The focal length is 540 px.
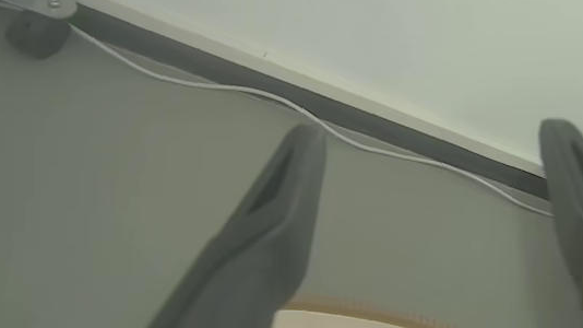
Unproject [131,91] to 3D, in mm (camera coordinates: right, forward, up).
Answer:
(-196, 751, 95)

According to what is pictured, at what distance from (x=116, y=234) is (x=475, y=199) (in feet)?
1.617

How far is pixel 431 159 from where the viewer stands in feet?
2.718

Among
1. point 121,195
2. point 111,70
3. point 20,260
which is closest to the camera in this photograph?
point 20,260

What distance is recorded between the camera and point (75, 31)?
0.764 m

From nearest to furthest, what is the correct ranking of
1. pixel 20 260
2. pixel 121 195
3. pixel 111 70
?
pixel 20 260 → pixel 121 195 → pixel 111 70

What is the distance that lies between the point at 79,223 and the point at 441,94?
0.468 m

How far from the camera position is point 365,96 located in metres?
0.779

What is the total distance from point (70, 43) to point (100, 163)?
19.8cm

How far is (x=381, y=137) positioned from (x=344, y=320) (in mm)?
404

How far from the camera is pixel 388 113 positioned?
0.781 metres

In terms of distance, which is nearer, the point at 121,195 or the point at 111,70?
the point at 121,195

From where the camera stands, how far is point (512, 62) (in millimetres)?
678

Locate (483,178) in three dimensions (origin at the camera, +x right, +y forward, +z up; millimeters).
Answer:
(311, 836, -29)

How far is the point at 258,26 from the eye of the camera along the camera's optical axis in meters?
0.732

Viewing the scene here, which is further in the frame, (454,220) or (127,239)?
(454,220)

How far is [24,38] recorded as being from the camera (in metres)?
0.709

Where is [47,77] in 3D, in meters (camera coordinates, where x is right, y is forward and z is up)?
(-0.284, 0.725, 0.107)

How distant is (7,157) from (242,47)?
29.2 cm

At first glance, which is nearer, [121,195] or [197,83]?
[121,195]

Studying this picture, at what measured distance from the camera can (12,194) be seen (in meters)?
0.624

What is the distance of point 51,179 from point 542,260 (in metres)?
0.646

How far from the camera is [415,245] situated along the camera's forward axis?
2.354ft
